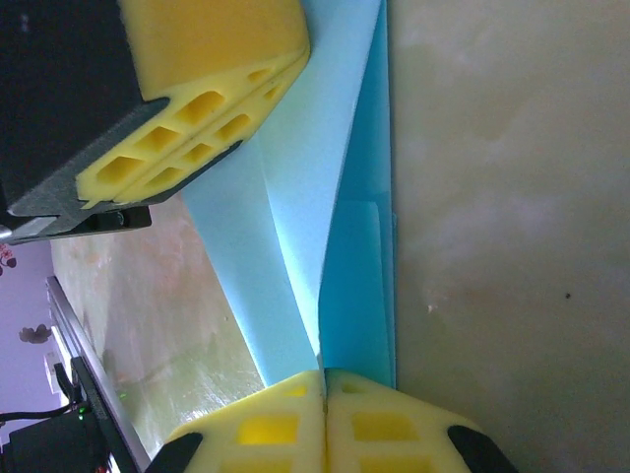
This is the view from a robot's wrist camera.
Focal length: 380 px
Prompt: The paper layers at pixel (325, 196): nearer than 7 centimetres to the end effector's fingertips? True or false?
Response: true

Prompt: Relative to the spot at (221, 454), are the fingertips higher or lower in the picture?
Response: higher

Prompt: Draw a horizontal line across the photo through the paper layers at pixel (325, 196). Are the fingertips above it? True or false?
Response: false

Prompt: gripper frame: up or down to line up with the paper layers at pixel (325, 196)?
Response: up

